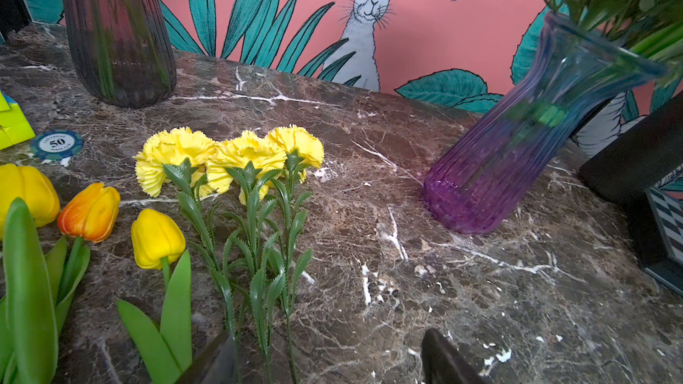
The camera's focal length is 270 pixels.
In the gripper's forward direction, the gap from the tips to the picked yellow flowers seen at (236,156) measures 17.6 cm.
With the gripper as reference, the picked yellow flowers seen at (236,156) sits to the left.
